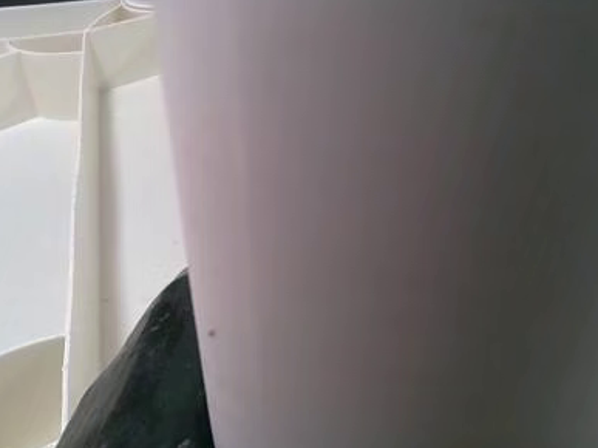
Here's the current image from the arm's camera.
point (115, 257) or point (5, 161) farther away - point (5, 161)
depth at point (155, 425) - 5.9 cm
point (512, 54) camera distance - 4.2 cm
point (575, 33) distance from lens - 4.1 cm
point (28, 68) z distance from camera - 32.7 cm
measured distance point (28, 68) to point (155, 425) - 31.3 cm
